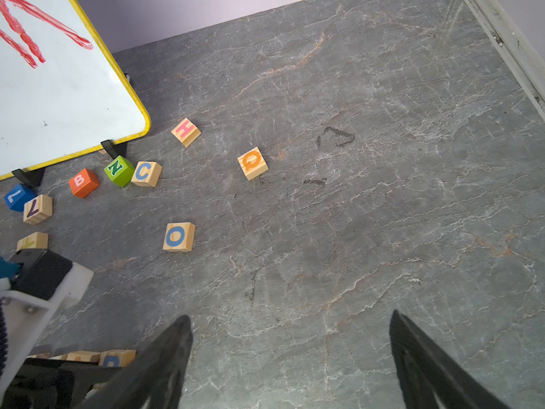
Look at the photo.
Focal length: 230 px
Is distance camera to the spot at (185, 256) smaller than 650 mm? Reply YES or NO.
YES
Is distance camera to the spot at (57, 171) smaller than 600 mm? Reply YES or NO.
YES
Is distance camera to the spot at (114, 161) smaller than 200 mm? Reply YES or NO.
NO
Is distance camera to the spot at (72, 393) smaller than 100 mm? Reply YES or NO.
NO
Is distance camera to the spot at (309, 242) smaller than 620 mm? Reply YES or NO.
YES
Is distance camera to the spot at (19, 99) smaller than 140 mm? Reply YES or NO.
NO
